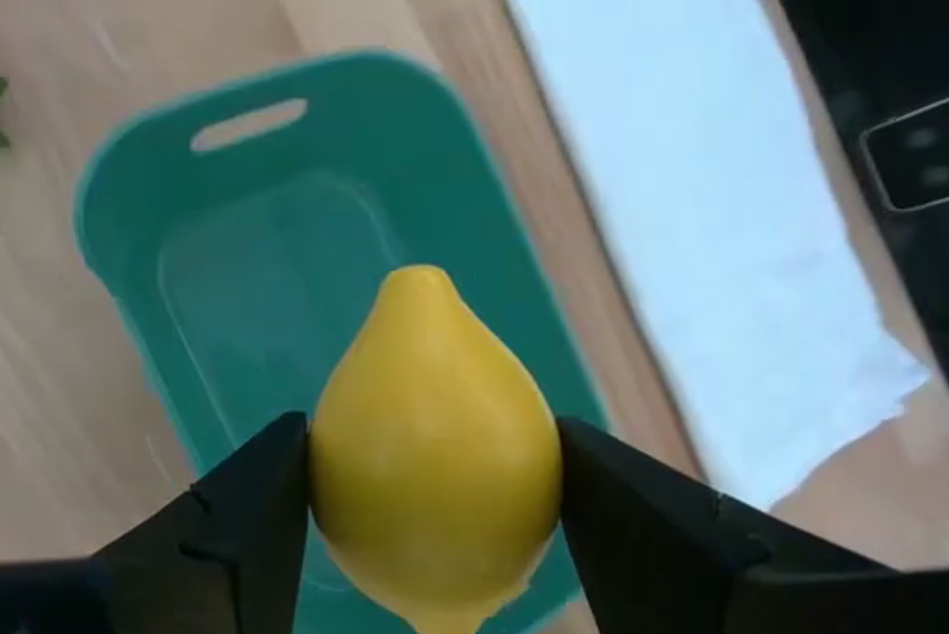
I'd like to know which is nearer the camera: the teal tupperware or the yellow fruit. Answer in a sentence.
The yellow fruit is nearer.
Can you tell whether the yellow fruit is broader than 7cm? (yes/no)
no
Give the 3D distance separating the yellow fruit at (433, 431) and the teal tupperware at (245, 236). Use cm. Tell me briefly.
Close to 12.7cm.
